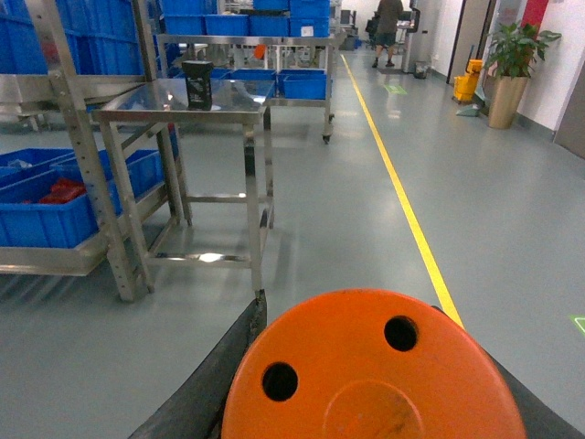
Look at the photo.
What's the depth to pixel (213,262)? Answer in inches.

58.4 inches.

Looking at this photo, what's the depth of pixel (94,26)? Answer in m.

1.354 meters.

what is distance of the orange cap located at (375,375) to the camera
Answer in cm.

7.0 centimeters.

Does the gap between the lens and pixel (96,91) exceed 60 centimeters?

Yep.

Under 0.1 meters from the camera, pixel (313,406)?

Yep.

